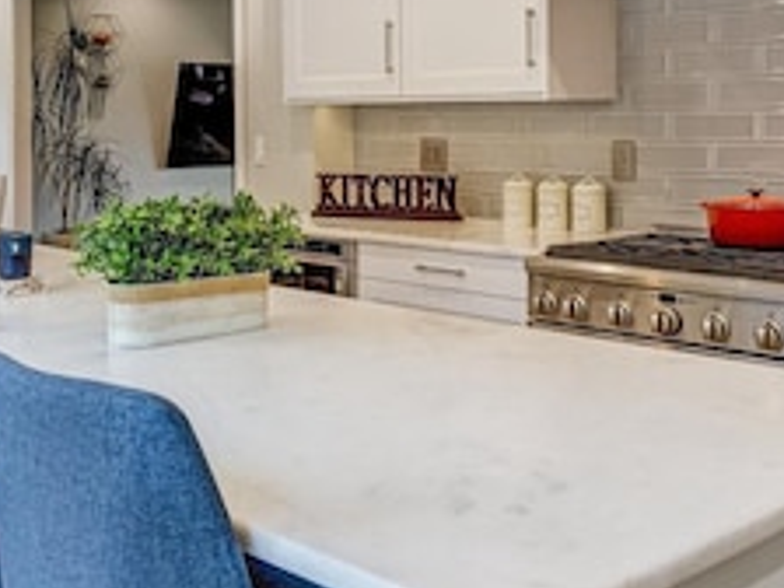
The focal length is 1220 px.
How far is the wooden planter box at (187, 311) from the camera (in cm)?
202.3
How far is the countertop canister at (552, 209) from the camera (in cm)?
397.9
